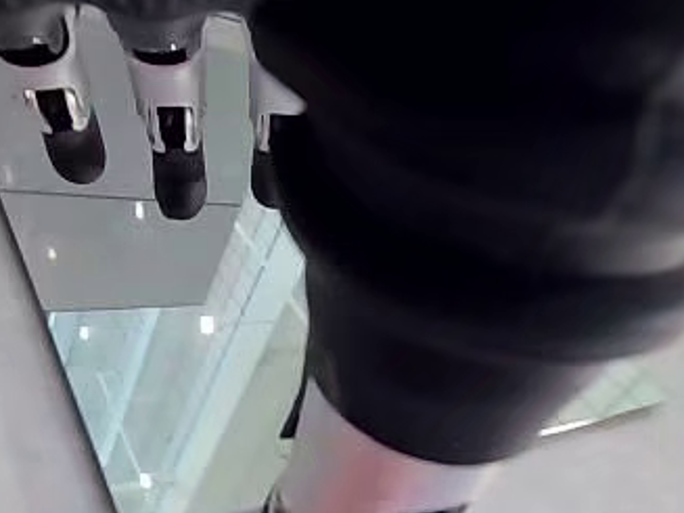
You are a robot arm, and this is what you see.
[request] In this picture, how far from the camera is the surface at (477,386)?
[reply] 7.1 cm.
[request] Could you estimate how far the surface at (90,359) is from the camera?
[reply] 37.8 cm.
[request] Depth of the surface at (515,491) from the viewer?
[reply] 48.4 cm.
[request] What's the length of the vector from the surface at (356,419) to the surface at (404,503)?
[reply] 1.9 cm.
